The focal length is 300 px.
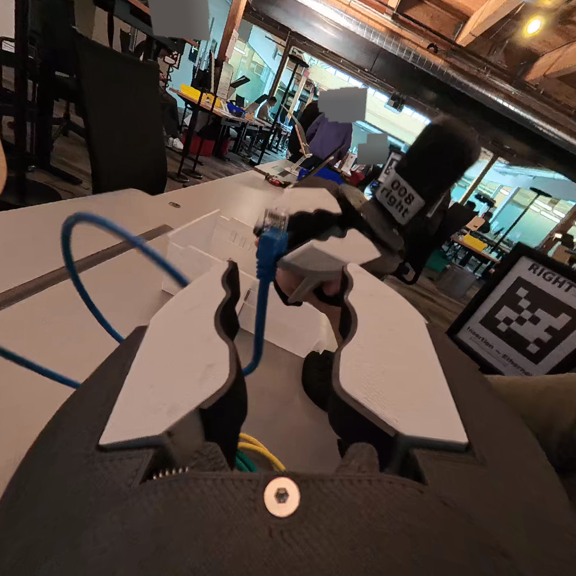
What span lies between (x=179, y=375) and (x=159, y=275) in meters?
0.496

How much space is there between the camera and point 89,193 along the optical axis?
2.200 metres

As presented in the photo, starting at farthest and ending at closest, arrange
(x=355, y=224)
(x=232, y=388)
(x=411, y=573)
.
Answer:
1. (x=355, y=224)
2. (x=232, y=388)
3. (x=411, y=573)

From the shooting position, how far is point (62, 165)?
2395mm

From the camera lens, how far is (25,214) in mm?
512

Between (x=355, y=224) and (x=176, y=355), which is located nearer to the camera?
(x=176, y=355)

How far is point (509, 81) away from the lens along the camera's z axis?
477.3cm

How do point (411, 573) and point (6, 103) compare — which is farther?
point (6, 103)

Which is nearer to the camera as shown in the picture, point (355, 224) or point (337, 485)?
point (337, 485)

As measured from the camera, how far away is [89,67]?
0.743 m

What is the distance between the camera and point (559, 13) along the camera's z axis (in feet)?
12.120

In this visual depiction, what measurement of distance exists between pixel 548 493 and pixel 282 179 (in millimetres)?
2031

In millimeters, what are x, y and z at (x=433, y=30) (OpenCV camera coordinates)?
(2201, -3897, 4566)

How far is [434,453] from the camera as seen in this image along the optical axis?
60 mm

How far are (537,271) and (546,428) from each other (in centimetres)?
50.5

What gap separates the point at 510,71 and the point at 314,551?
682.6 cm

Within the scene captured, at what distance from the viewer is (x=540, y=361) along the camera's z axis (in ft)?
2.295

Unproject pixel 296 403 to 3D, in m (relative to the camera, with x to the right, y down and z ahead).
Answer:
(0.012, 0.162, 0.424)

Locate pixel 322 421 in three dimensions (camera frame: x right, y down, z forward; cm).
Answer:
(4.8, 18.5, 41.8)

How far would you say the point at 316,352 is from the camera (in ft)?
1.694

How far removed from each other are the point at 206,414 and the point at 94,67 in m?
1.013

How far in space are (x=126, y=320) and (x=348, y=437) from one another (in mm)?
413

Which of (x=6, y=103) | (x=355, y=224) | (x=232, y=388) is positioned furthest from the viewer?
(x=6, y=103)
